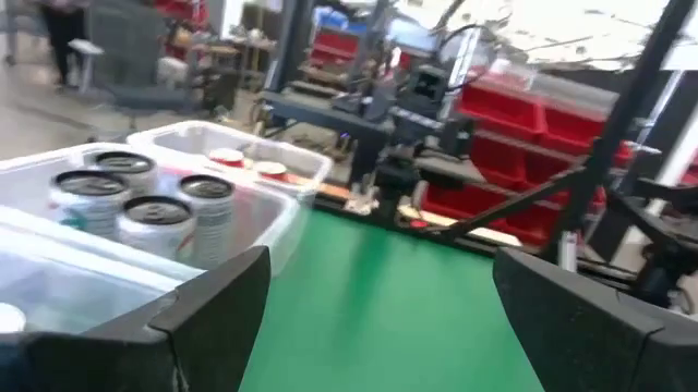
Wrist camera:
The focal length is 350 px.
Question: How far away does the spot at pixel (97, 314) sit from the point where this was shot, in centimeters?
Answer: 23.9 centimeters

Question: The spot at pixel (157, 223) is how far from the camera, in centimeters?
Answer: 27.8 centimeters

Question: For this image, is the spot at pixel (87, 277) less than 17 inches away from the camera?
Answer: yes

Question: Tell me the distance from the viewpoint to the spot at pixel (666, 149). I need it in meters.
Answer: 2.782 meters

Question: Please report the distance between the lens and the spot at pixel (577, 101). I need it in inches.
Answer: 96.7 inches

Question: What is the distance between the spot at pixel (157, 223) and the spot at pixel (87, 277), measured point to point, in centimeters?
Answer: 6.0 centimeters

